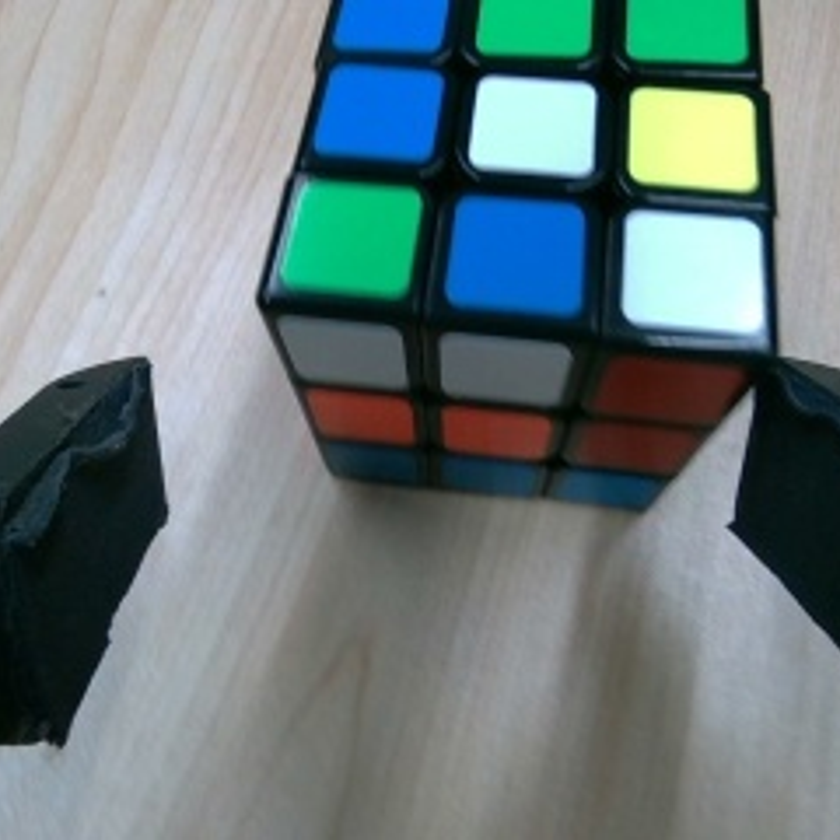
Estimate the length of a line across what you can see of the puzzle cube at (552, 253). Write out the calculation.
Physical size ≈ 5.3 cm
Opposite edges: (271, 253), (771, 253)
Size in pixels = 771 − 271 = 500 px
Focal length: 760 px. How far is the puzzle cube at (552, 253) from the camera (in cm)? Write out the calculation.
Distance = focal length × physical size ÷ size in pixels = 760 × 5.3 ÷ 500 = 8.1 cm
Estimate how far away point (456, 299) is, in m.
0.078
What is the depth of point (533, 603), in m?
0.123
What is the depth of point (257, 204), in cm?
16.1
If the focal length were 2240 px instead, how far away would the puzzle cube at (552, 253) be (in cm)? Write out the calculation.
Distance = focal length × physical size ÷ size in pixels = 2240 × 5.3 ÷ 500 = 23.7 cm
